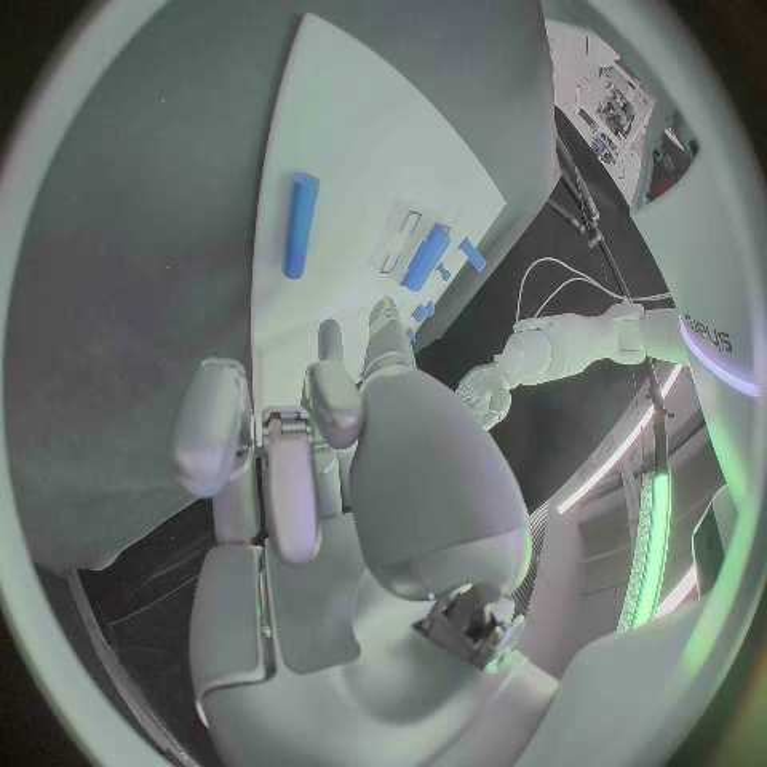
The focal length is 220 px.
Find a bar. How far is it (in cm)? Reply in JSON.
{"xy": [301, 224], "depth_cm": 9.7}
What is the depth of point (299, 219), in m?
0.095
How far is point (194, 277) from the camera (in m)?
0.087
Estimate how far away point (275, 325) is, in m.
0.163
